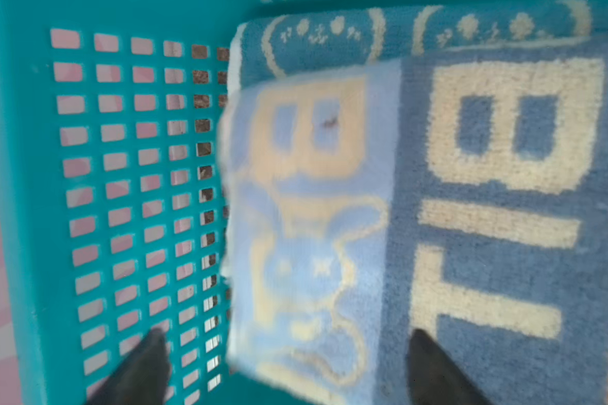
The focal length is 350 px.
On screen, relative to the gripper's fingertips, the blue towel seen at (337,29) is higher.
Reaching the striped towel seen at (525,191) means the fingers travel 0.07 metres to the right, 0.03 metres up and 0.02 metres forward.
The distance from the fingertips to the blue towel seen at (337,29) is 0.11 metres.
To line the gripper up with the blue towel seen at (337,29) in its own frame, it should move 0.02 metres to the right and 0.07 metres up.
